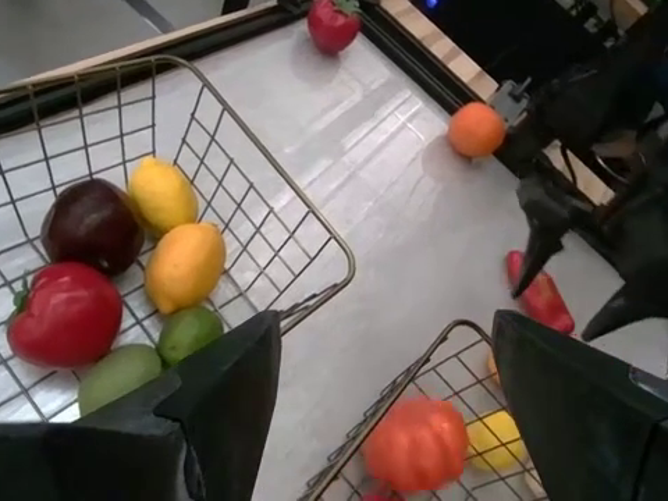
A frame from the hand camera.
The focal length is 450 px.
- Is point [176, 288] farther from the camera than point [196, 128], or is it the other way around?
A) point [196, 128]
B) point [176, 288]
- A
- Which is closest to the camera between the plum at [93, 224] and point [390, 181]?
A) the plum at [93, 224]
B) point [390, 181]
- A
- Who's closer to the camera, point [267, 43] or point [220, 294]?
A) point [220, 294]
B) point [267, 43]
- A
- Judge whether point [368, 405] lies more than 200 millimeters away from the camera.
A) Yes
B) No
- A
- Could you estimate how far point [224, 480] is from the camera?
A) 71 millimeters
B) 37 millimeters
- A
